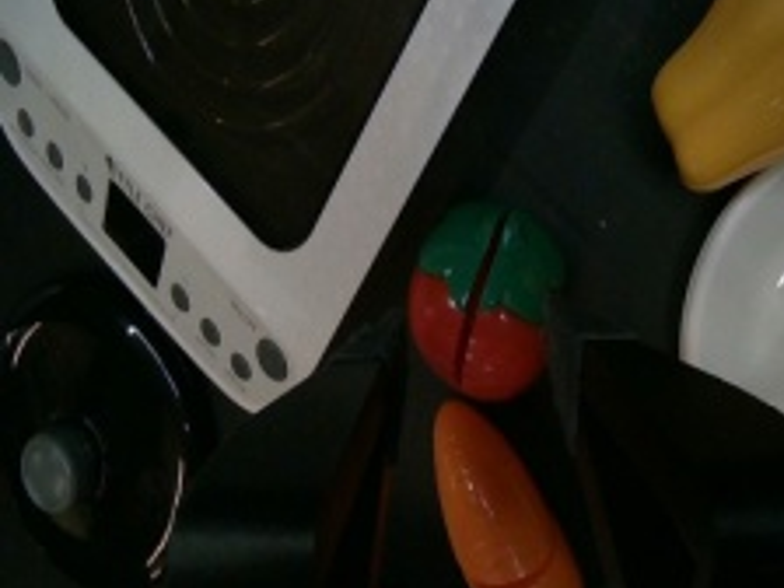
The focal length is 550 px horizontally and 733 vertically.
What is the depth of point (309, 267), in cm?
18.1
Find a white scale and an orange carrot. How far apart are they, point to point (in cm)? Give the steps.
White scale: at (281, 29), depth ≈ 17.7 cm
Orange carrot: at (498, 537), depth ≈ 18.0 cm
Offset in the image plane ≈ 14.2 cm
Depth offset = 18.0 − 17.7 = 0.3 cm
Total distance = √(offset in the image plane² + depth offset²) = √(14.2² + 0.3²) = 14.2 cm
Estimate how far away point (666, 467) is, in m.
0.082
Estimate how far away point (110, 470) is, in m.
0.235
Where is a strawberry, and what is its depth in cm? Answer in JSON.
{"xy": [484, 302], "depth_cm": 16.6}
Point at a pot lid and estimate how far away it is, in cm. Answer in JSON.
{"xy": [71, 432], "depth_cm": 22.8}
